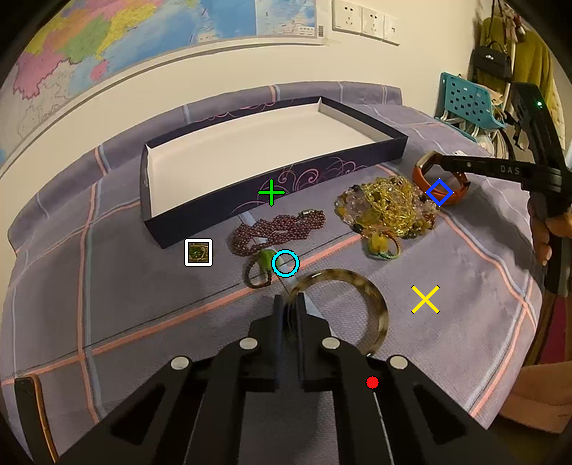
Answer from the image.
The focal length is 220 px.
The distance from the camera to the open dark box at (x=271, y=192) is 0.182 m.
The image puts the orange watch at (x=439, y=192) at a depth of 0.178 m.
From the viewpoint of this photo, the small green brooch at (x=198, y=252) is 0.152 m away.
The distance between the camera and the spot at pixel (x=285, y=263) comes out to 0.149 m.
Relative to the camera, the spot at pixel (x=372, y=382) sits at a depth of 0.064 m.
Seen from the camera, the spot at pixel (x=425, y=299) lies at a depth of 0.127 m.
